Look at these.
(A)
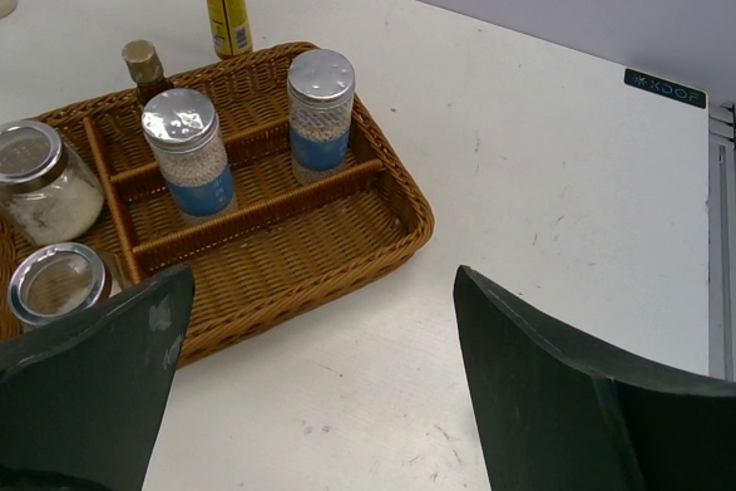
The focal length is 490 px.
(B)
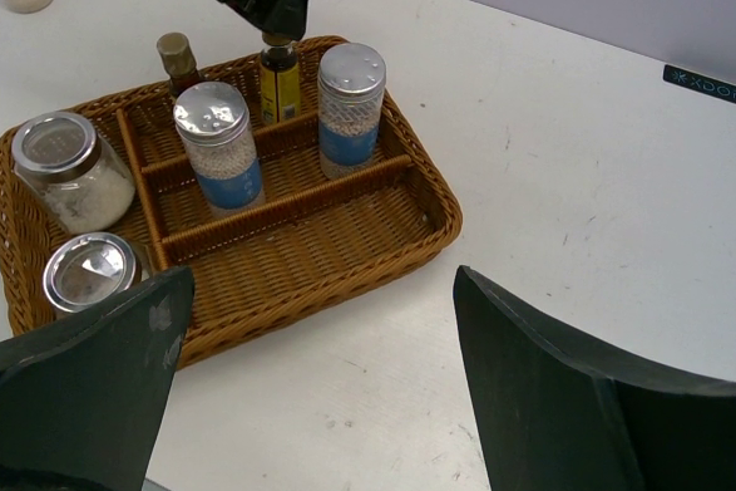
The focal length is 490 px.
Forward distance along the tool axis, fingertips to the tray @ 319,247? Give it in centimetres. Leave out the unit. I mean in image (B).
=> 22
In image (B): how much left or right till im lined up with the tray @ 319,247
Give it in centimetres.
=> 2 left
